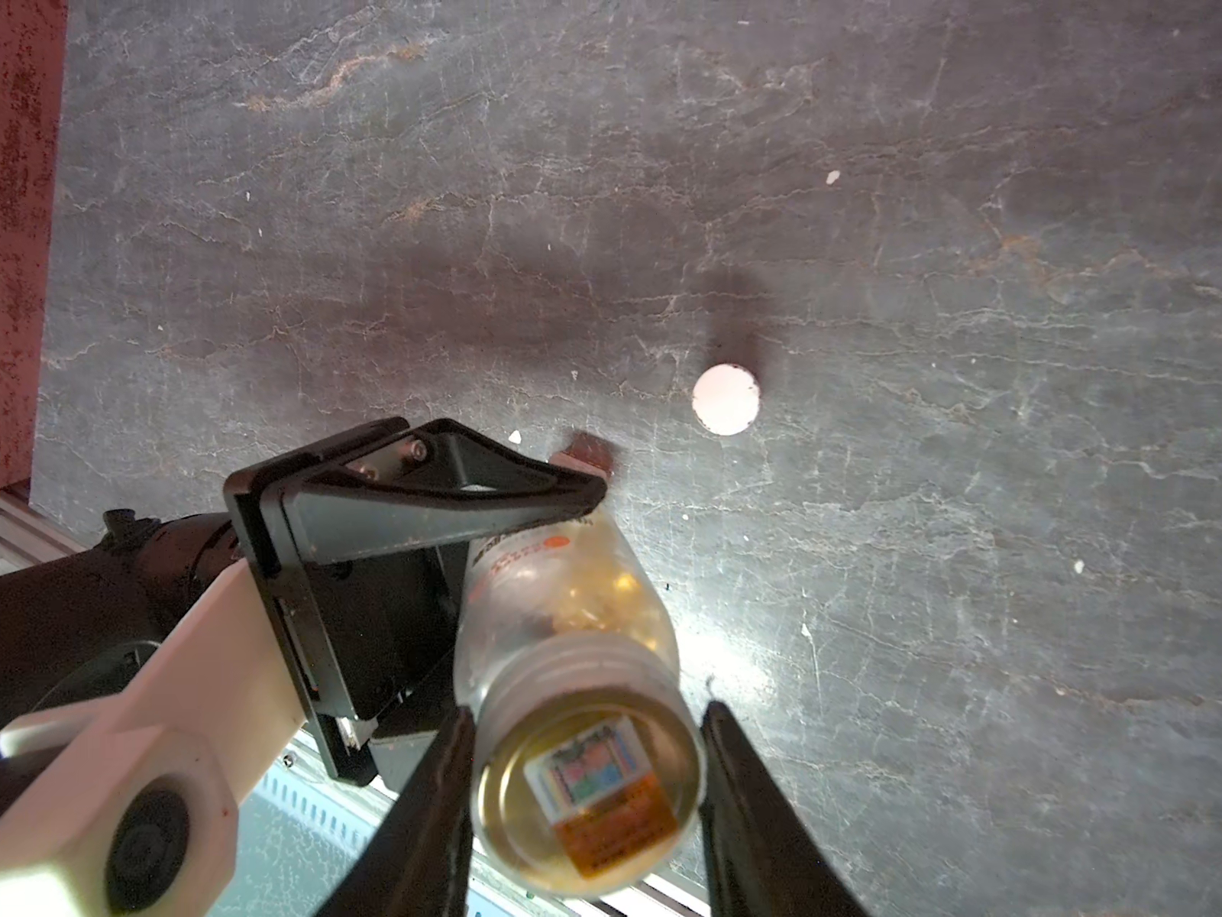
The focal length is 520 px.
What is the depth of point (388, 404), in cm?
39.0
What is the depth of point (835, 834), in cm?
31.9
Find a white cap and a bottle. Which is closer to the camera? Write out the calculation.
White cap: at (725, 398), depth ≈ 24.6 cm
Bottle: at (567, 586), depth ≈ 10.8 cm
Depths: 10.8 < 24.6
Answer: bottle
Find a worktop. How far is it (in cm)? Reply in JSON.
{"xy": [965, 238], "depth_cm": 27.2}
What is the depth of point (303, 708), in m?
0.16
